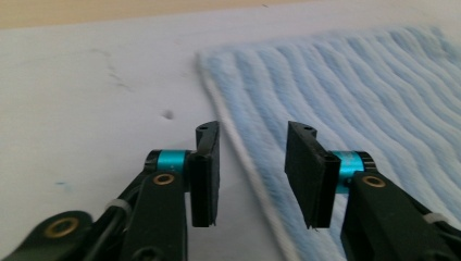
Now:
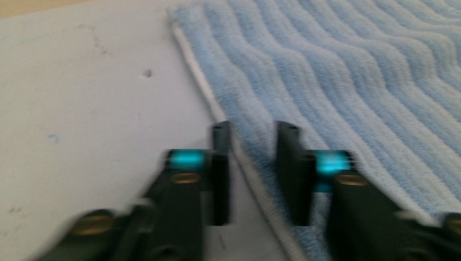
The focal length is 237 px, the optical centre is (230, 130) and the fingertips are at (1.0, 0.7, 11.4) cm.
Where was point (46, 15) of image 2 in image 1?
[54, 32]
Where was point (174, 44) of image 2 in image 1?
[204, 91]
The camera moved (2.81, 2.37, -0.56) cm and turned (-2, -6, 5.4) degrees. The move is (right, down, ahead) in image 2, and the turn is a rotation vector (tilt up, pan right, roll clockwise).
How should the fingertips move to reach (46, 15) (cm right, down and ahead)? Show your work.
In image 1: (54, 32)
Lens distortion: small
Without the rotation = (54, 32) rotated by (2, 6, -5.4) degrees = (80, 44)
Shift in x = 80 - 46 = 34 px
Pixels from centre = 80 - 230 = -150 px
Depth = (focal length * move right - pixels from centre * move ahead) / shift = (237 * 2.81 - (-150) * (-0.56)) / 34 = (665.97 - 84) / 34 = 581.97 / 34 = 17.1 cm
Right of the camera: about -13.5 cm
Down from the camera: about -8.4 cm
Offset = (right, down, depth) - fingertips = (-13.5, -8.4, 17.1) - (1.0, 0.7, 11.4) = (-14.5, -9.1, 5.7) cm
Between the fingers? no
